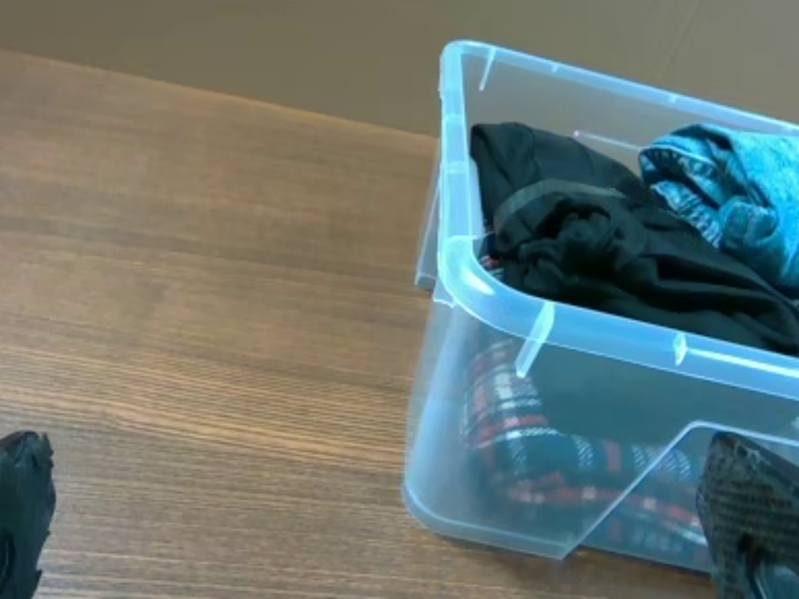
Is the container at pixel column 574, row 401 left or right of the robot hand?
right
Compute the distance along the gripper's forward axis from the finger tips to the container. No need to be exact.
Approximately 10 cm.
